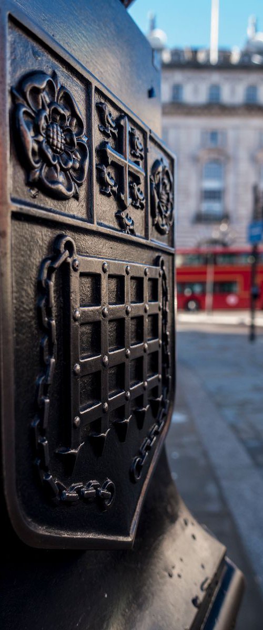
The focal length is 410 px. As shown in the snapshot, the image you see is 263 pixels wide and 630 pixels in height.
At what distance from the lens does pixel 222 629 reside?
0.98 metres

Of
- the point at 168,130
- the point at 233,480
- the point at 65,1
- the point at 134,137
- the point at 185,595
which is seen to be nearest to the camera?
the point at 65,1

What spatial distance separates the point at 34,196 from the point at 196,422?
9.96 ft

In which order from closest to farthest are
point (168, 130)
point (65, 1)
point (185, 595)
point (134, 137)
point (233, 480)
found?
point (65, 1), point (134, 137), point (185, 595), point (233, 480), point (168, 130)

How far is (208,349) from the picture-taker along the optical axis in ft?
22.6

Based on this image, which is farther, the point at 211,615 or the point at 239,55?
the point at 239,55

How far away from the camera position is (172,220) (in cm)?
100

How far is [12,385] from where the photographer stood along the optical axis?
1.57 ft

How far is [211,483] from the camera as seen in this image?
225 centimetres

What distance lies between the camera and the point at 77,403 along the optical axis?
1.91ft

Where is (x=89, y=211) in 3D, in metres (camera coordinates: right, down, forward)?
(-0.06, -0.16, 0.62)

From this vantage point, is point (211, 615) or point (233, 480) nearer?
point (211, 615)

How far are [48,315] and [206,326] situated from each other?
33.0ft

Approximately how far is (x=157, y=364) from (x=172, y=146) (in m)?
21.0

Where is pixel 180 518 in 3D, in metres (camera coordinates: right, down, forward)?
(0.14, 0.58, 1.15)

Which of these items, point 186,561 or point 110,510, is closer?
point 110,510

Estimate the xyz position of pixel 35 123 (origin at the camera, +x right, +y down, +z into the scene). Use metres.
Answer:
(-0.12, -0.23, 0.50)

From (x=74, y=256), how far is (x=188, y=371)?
15.6 ft

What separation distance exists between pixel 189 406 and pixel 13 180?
3.47 m

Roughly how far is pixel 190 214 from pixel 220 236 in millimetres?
1897

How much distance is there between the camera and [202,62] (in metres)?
21.7

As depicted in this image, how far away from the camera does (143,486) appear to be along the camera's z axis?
0.83 metres

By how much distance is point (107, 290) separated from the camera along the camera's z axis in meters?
0.66
